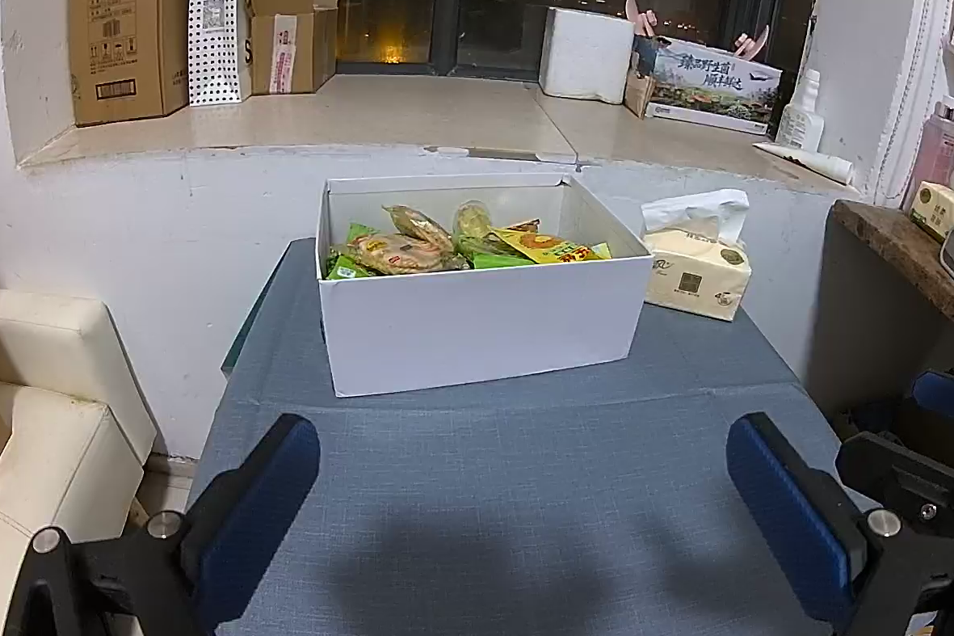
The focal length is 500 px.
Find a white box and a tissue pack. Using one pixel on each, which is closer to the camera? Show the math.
White box: at (443, 327), depth ≈ 39.5 cm
Tissue pack: at (699, 272), depth ≈ 54.9 cm
Depths: 39.5 < 54.9
Closer to the camera: white box
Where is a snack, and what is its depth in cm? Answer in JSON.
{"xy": [412, 221], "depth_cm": 47.8}
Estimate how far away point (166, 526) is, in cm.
6.3
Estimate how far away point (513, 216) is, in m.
0.594
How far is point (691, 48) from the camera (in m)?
0.860
